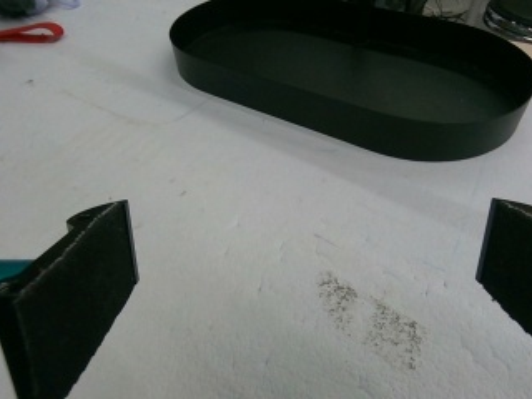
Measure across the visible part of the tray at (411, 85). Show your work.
Physical size ~ 27.9 cm
Opposite edges: (169, 36), (524, 111)
Size in pixels = sqrt((524 - 169)**2 + (111 - 36)**2) = 363 px
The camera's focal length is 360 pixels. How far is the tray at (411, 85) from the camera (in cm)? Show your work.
Depth = focal length * physical size / size in pixels = 360 * 27.9 / 363 = 27.7 cm
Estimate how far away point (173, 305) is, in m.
0.168
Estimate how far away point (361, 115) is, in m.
0.225
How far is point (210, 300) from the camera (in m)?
0.169
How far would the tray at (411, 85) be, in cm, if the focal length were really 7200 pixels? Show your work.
Depth = focal length * physical size / size in pixels = 7200 * 27.9 / 363 = 553.4 cm
